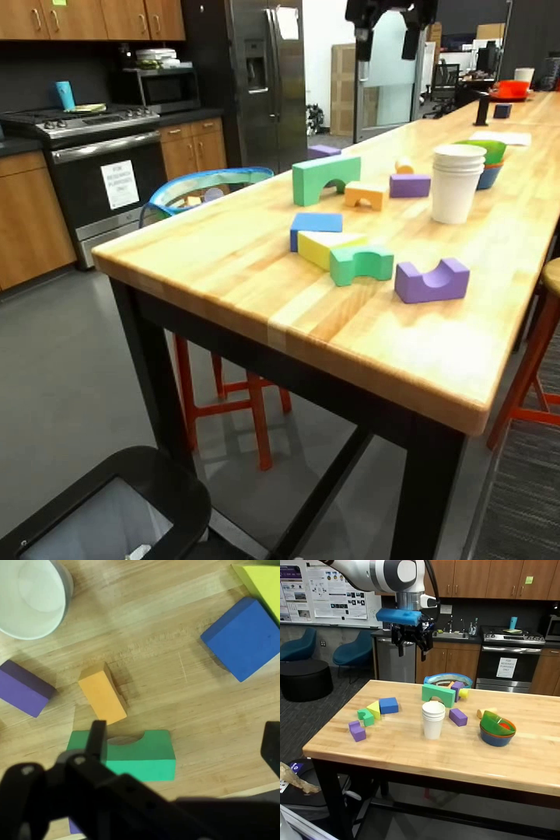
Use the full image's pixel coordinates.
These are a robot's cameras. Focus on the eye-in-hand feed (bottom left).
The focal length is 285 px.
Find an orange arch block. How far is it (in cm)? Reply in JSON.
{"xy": [102, 694], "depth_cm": 37.6}
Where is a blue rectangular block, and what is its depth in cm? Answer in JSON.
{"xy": [245, 639], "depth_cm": 34.8}
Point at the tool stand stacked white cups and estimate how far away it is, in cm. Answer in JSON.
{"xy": [19, 596], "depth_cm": 25.9}
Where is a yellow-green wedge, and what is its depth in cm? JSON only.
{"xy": [276, 593], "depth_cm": 32.4}
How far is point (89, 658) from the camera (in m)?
0.396
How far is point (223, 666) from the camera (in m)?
0.403
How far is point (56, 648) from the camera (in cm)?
38.9
